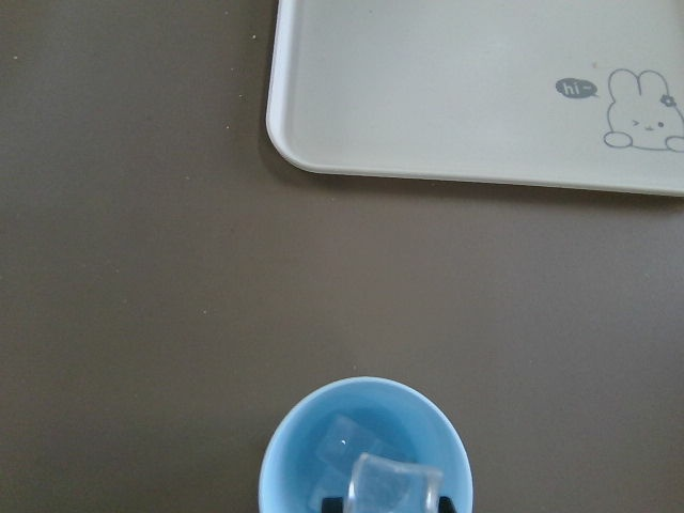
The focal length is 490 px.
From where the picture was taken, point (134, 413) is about 26 centimetres away.
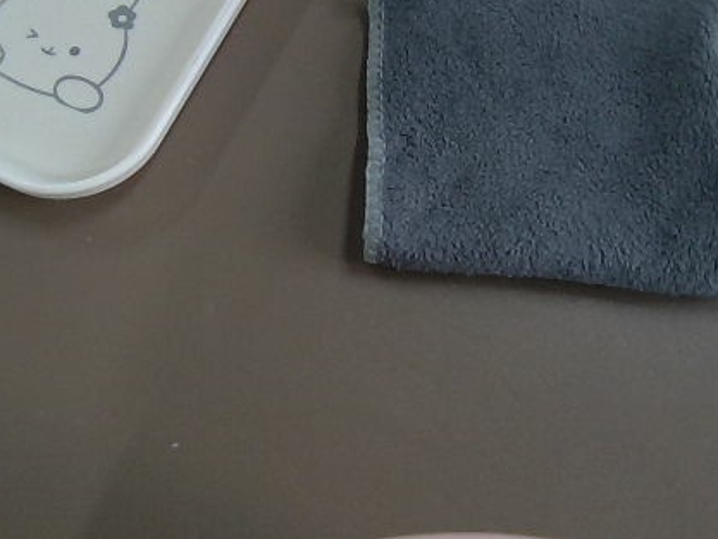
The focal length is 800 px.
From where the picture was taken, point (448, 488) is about 24 centimetres away.
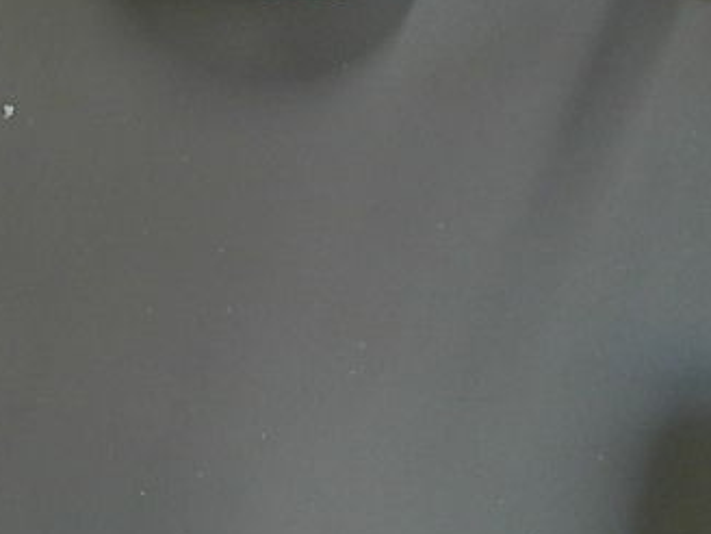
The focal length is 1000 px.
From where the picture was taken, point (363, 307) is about 41 centimetres away.
